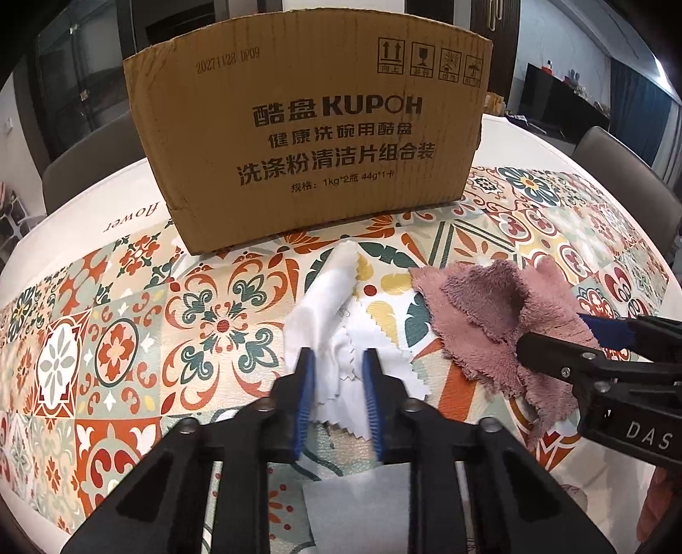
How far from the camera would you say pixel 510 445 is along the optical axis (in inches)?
2.09

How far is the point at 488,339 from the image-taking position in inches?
5.15

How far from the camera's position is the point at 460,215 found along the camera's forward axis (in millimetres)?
205

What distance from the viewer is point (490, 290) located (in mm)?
130

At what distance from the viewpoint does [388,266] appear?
0.554ft

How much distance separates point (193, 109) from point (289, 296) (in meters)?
0.123

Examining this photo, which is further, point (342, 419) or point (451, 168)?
point (451, 168)

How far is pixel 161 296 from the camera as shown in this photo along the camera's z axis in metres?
0.159

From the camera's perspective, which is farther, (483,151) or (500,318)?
(483,151)

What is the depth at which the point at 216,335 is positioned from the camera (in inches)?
5.53

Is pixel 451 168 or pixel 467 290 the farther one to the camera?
pixel 451 168

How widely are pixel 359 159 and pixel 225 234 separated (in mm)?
102

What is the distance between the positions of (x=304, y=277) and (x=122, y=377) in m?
0.142

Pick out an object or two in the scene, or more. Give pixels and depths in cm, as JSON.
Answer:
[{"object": "tiled-pattern tablecloth", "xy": [128, 340], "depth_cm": 13.6}, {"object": "white sheet", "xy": [353, 512], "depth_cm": 8.4}, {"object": "thin white cloth", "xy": [336, 315], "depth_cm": 14.3}, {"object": "brown cardboard box", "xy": [310, 124], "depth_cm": 12.6}]

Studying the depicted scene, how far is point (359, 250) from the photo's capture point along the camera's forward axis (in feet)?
0.586

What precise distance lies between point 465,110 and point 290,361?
197 millimetres

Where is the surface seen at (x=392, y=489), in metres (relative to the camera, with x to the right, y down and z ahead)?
(0.024, 0.088, 0.090)

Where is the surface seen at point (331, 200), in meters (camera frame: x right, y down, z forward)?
(-0.005, -0.061, 0.173)
